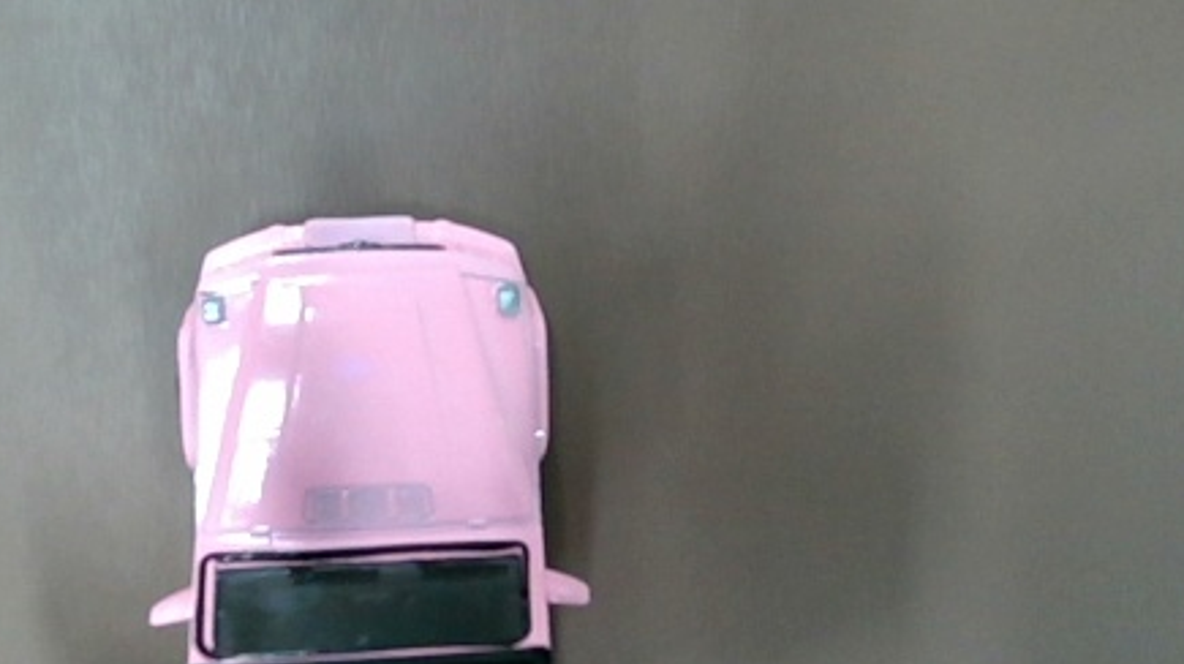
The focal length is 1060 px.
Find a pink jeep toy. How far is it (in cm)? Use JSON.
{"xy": [366, 385], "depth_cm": 13.8}
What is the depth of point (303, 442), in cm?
13.7
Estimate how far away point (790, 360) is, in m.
0.173
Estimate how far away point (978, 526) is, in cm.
17.7
